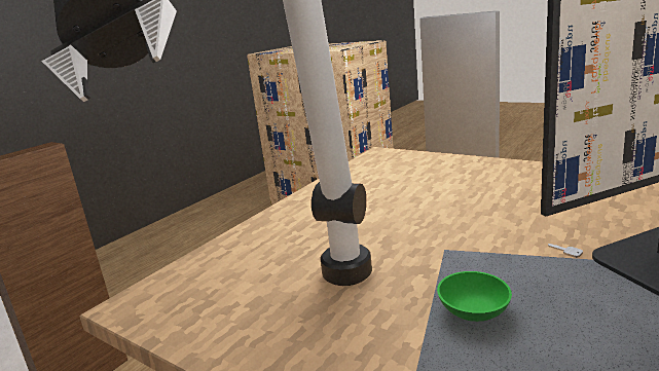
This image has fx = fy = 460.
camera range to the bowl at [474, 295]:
0.65 meters
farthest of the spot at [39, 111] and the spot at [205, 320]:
the spot at [39, 111]
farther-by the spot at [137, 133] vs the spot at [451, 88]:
0.35 meters
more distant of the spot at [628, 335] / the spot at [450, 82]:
the spot at [450, 82]
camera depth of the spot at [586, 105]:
0.50 meters
